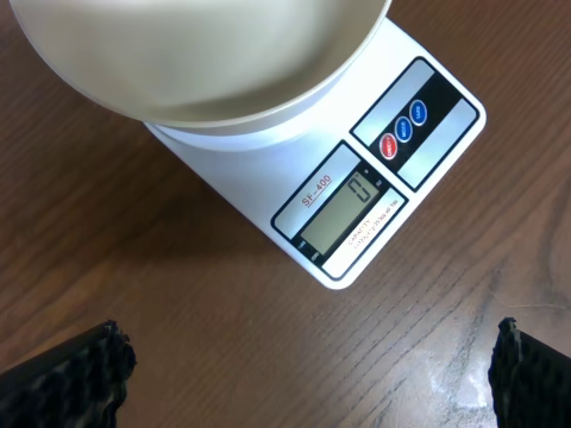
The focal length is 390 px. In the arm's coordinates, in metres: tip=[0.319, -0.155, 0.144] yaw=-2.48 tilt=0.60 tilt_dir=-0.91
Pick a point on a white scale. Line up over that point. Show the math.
White scale: at (328, 183)
Where the gripper would land: (313, 300)
Error right in the picture: about 0.008 m
Error up in the picture: about 0.071 m
Picture right, in the arm's axes = (cos(yaw), sin(yaw)) = (cos(-2.48), sin(-2.48)) = (-0.789, -0.614)
Picture up, in the arm's axes = (-sin(yaw), cos(yaw)) = (0.614, -0.789)
Move = error right * picture right + error up * picture up = 0.008 * (-0.789, -0.614) + 0.071 * (0.614, -0.789) = (0.037, -0.061) m
Target = tip + move = (0.319, -0.155) + (0.037, -0.061) = (0.356, -0.216) m
Distance to move = sqrt(0.037^2 + (-0.061)^2) = 0.071 m
Lined up to begin with (within 0.02 m)? 0.071 >= 0.02, so no
